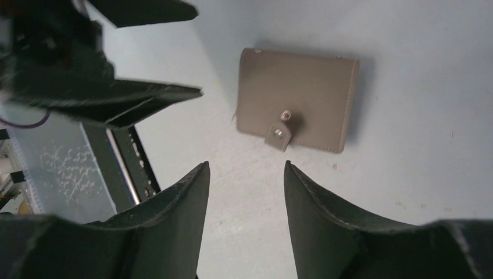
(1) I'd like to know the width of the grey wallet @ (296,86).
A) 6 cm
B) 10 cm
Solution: B
